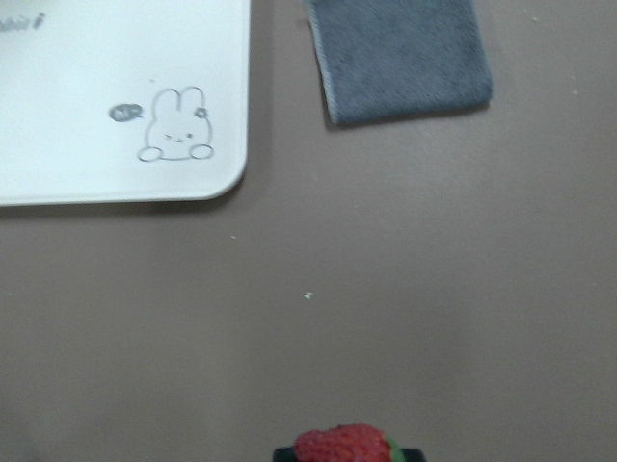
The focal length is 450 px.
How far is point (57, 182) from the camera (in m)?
0.340
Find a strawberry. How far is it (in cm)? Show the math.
Pixel: (357, 442)
Edge pixels: (295, 442), (393, 442)
Size in pixels = 393 - 295 = 98 px
True size ~ 3.0 cm
Distance from the camera = focal length * true size / size in pixels = 450 * 3.0 / 98 = 13.8 cm
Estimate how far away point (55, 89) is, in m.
0.363
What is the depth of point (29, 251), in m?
0.342
